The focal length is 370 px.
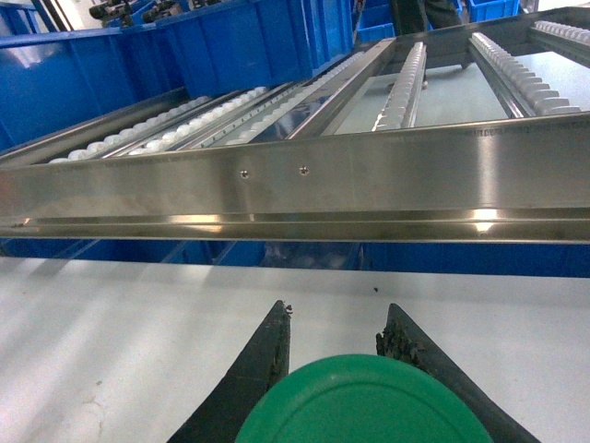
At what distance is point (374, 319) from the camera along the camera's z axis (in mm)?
357

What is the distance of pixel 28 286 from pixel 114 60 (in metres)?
0.509

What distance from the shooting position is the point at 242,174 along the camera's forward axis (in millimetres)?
329

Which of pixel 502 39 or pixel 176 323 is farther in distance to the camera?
pixel 502 39

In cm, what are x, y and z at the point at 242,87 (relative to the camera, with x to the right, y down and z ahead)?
(-13.1, -31.5, 82.0)

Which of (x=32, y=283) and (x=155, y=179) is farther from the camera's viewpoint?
(x=32, y=283)

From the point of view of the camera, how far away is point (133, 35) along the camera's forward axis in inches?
31.99

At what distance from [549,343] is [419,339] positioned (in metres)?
0.292

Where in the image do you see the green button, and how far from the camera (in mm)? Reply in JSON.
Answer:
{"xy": [365, 402], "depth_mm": 63}

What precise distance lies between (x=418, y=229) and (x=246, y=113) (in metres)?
0.443

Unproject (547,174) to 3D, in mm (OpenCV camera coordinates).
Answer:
(169, -36, 250)

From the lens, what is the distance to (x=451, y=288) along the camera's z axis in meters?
0.365

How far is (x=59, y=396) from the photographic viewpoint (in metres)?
0.372

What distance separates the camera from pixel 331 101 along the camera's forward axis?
45.7 centimetres

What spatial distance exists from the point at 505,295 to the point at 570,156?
154 millimetres

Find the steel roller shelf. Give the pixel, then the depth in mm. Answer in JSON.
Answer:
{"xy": [295, 185], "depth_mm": 317}

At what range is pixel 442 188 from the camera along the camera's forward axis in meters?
0.278

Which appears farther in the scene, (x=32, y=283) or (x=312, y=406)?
(x=32, y=283)

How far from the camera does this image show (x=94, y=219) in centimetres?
43.2
